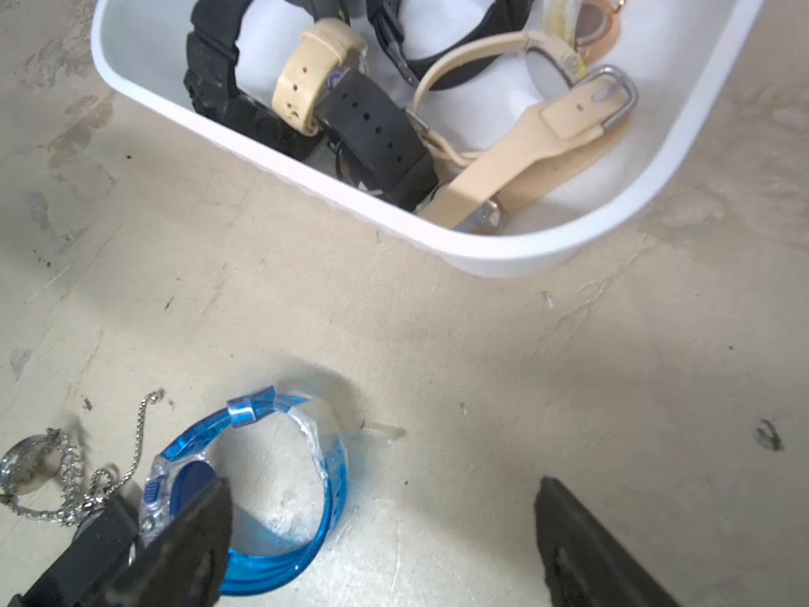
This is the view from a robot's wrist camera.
Fingertips: closer than 13 centimeters to the storage box located at [499, 250]? (Y/N) Y
how far is the blue watch located at [331, 484] in front of gripper along the direction its pointing
(in cm) 4
Right or left: which way to slide the gripper toward the blue watch located at [331, 484]? left
